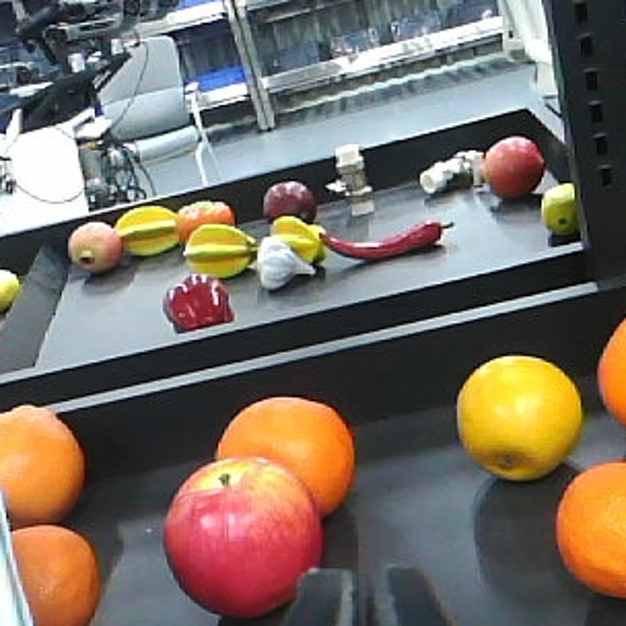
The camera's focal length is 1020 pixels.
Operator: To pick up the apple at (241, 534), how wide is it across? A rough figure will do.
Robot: 9 cm
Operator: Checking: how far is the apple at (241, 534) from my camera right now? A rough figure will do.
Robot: 59 cm
